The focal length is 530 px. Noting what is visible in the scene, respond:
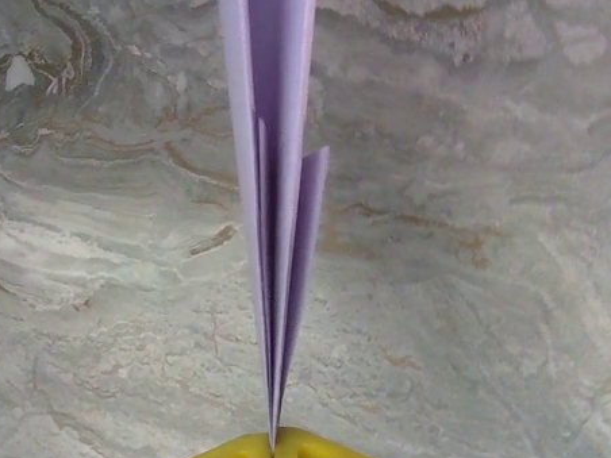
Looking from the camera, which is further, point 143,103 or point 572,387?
point 143,103

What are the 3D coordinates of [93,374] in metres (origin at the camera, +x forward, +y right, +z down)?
(0.246, -0.103, 0.071)

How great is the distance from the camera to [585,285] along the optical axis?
0.564 ft

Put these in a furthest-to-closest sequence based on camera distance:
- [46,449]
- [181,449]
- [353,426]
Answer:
[46,449], [181,449], [353,426]

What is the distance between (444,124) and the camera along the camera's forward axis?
190mm

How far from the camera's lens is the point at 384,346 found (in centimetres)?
19.5

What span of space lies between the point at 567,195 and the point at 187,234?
14.6cm

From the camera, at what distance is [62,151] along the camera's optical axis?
0.843 ft

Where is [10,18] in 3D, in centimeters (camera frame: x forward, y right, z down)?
(27.4, -15.7, -11.2)

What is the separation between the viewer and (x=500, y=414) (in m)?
0.179

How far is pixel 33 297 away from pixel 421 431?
20.1cm

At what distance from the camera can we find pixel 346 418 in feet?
0.652

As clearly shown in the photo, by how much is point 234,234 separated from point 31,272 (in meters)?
0.122

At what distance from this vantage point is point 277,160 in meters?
0.085

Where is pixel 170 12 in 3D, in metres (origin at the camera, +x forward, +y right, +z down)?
(0.235, -0.060, -0.096)

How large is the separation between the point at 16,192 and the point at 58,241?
0.040 meters

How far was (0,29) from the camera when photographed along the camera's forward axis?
27.7 cm

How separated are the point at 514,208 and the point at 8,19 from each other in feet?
0.876

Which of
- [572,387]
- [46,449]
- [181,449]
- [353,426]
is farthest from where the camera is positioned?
[46,449]

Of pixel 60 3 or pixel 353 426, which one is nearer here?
pixel 353 426

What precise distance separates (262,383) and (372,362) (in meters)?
0.047

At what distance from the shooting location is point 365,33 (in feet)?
0.662

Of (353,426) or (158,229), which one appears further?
(158,229)
